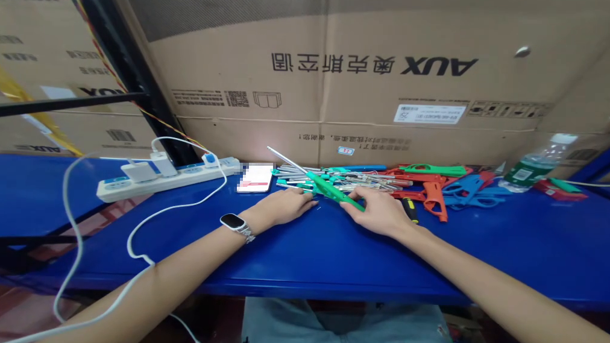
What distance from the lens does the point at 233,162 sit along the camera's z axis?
0.54m

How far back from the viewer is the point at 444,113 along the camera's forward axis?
1.383 ft

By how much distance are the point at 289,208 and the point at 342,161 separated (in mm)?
286

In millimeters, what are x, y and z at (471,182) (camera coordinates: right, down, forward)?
(403, 34, 435)

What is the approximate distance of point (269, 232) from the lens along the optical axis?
0.34 meters

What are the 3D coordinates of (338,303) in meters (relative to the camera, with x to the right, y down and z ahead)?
(0.116, 0.606, 0.611)

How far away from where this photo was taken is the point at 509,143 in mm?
460

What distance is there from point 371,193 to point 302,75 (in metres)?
0.34

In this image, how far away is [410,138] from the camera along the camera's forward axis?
479mm

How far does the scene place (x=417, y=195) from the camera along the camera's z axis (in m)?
0.42

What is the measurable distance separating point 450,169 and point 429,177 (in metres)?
0.06

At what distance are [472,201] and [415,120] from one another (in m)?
0.27

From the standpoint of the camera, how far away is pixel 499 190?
0.45m

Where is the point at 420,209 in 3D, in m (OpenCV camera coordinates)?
(0.240, 0.104, 0.374)

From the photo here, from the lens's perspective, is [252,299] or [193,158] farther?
[193,158]

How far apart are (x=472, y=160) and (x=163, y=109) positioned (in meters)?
0.81

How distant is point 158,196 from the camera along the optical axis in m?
0.48

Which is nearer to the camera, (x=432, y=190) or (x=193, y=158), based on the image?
(x=432, y=190)

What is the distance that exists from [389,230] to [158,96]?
59.9cm

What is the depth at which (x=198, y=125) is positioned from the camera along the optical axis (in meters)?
0.53
